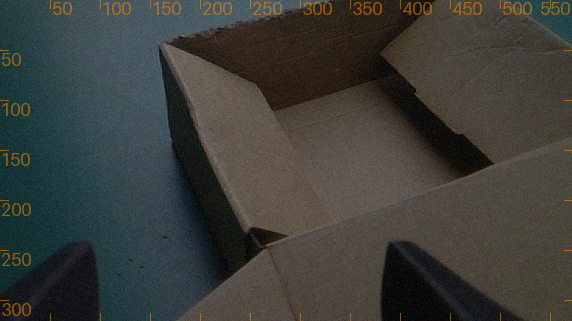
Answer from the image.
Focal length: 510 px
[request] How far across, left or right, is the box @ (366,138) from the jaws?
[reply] Right: 11 cm
